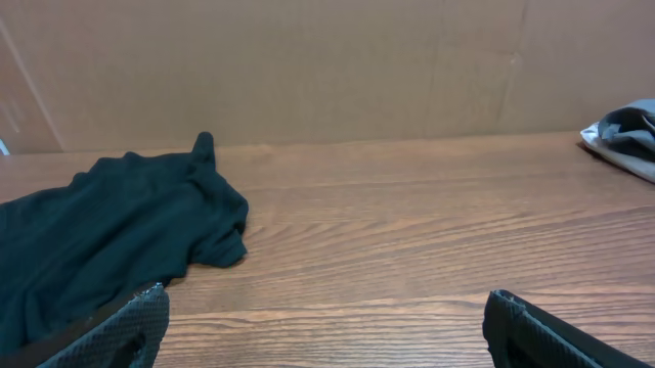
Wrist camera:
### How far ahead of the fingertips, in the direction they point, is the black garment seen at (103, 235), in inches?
Around 8.1 inches to go.

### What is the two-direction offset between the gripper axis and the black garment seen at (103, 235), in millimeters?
Move 228 millimeters left and 121 millimeters down.

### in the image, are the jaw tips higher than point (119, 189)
No.

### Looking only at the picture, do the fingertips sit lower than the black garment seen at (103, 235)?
Yes.

